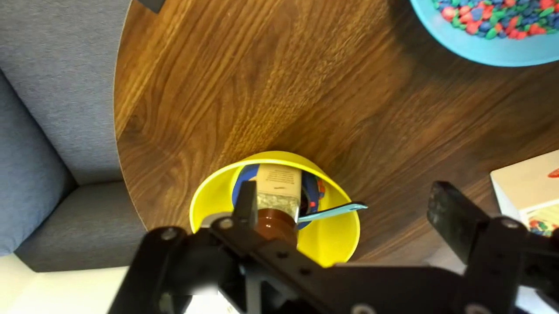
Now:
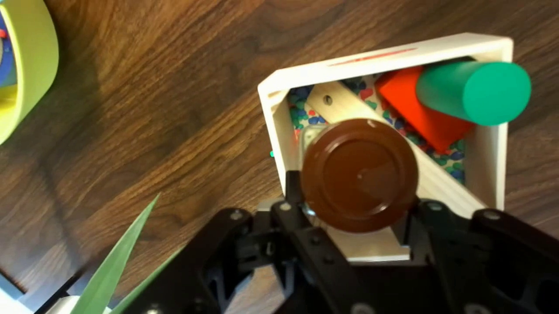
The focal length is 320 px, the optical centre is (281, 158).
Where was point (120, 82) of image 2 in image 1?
[368, 193]
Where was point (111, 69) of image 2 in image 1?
[361, 187]
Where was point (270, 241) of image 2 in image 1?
on the gripper
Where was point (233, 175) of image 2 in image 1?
hidden
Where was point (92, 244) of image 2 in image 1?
hidden
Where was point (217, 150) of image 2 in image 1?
hidden
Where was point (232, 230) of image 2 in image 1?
on the gripper
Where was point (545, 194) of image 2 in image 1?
out of view
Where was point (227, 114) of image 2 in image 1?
hidden
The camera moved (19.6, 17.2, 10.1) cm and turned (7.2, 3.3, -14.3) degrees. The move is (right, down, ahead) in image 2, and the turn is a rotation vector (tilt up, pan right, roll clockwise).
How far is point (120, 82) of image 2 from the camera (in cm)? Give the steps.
Match in image 1: (368, 193)
Lens distortion: small
With the camera's turn undone = (368, 193) rotated by (-7.2, -3.3, 14.3) degrees = (334, 252)
Shift in x = 334 - 120 = 214 px
Pixels from centre = 334 - 281 = 53 px
Depth = (focal length * move right - pixels from centre * move ahead) / shift = (320 * 19.6 - 53 * 10.1) / 214 = (6272 - 535.3) / 214 = 5736.7 / 214 = 26.8 cm
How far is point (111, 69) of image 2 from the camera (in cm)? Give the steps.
Match in image 1: (361, 187)
Lens distortion: small
With the camera's turn undone = (361, 187) rotated by (-7.2, -3.3, 14.3) degrees = (329, 244)
Shift in x = 329 - 111 = 218 px
Pixels from centre = 329 - 281 = 48 px
Depth = (focal length * move right - pixels from centre * move ahead) / shift = (320 * 19.6 - 48 * 10.1) / 218 = (6272 - 484.8) / 218 = 5787.2 / 218 = 26.5 cm
